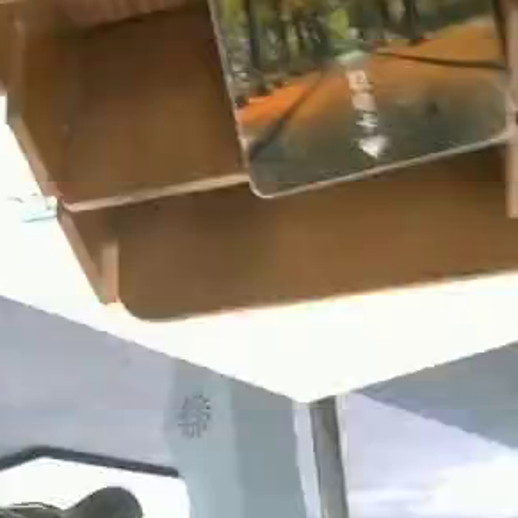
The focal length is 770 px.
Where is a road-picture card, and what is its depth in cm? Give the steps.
Location: (358, 32)
Endpoints: (226, 81), (497, 21)
Size in the image = sqrt((497 - 226)^2 + (81 - 21)^2) = 278 px
Physical size: about 5.4 cm
Depth = focal length * physical size / size in the image = 770 * 5.4 / 278 = 15.0 cm
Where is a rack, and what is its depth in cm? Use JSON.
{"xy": [86, 24], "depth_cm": 19.1}
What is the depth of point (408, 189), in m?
0.190
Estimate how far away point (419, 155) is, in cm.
15.5
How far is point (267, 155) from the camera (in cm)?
16.1
